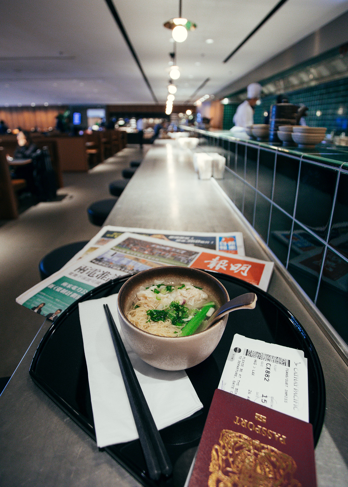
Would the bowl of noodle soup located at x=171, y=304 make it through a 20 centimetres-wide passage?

yes

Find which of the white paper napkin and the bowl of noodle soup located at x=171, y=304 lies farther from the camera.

the bowl of noodle soup

